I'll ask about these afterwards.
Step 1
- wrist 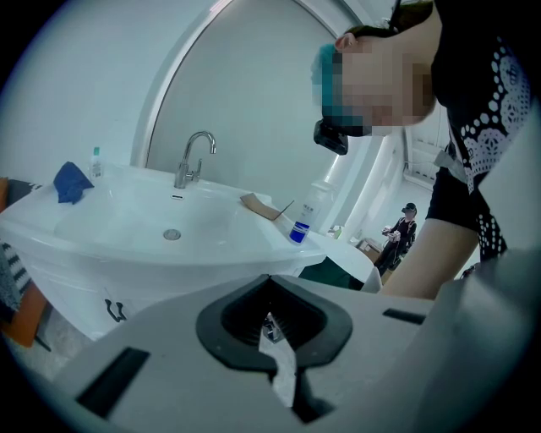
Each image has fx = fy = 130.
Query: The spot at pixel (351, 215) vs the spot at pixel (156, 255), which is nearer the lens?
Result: spot at pixel (156, 255)
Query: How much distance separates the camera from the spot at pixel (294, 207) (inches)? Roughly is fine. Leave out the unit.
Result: 51
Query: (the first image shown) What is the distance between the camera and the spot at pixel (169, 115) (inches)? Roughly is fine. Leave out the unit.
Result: 19
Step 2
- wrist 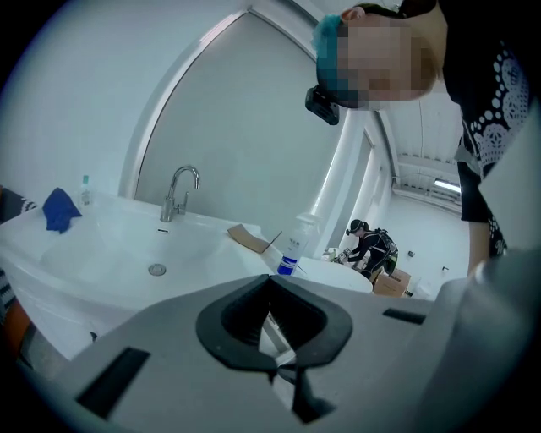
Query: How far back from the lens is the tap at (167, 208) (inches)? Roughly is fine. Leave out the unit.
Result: 18
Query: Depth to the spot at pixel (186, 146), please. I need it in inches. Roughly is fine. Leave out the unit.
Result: 24
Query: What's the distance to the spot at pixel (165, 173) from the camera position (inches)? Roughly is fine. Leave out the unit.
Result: 23
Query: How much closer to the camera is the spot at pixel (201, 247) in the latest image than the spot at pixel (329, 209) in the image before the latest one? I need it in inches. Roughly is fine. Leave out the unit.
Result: 32
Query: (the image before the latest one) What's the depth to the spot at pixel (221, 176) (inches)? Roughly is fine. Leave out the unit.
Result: 31
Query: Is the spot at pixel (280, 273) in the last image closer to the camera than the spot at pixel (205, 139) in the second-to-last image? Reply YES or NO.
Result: YES
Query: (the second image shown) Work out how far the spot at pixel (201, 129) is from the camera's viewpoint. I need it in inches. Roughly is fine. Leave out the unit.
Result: 24
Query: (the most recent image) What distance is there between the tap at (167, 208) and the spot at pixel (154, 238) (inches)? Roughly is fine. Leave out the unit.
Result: 5
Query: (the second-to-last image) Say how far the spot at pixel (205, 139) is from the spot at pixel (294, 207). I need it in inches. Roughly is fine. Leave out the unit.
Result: 39
